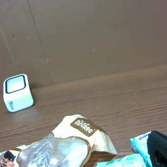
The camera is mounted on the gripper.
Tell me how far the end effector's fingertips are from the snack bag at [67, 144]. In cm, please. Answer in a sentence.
The straight-line distance between the gripper tips and the snack bag at [67, 144] is 21.9 centimeters.
